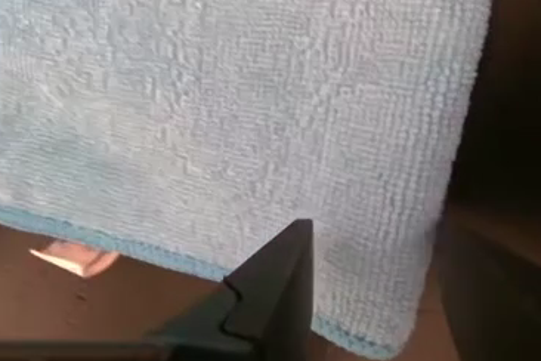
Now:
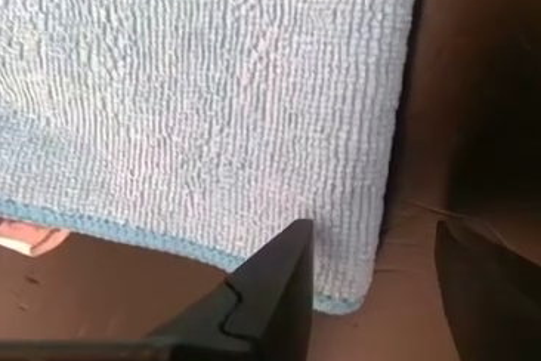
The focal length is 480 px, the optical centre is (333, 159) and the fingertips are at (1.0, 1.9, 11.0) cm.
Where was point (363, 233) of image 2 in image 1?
[410, 281]
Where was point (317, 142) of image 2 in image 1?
[372, 189]
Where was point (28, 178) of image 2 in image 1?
[85, 201]
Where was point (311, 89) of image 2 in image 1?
[370, 136]
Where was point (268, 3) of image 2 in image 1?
[333, 50]
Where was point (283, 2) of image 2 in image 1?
[349, 50]
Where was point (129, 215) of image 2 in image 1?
[180, 243]
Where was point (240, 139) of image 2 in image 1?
[294, 179]
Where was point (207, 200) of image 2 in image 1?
[257, 235]
